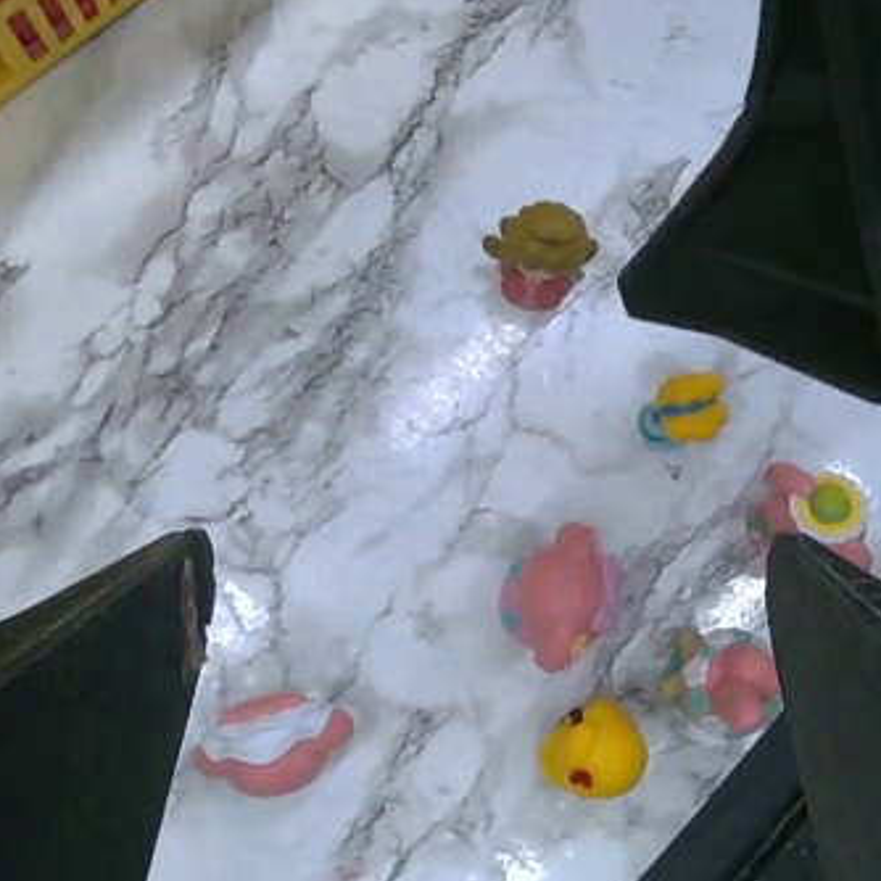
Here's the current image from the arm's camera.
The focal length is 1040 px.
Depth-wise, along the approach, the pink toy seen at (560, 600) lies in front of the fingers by 12.6 cm.
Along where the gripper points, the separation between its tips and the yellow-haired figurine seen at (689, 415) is 20.0 cm.
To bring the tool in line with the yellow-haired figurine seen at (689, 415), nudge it right.
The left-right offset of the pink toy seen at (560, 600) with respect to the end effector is 1.9 cm right.
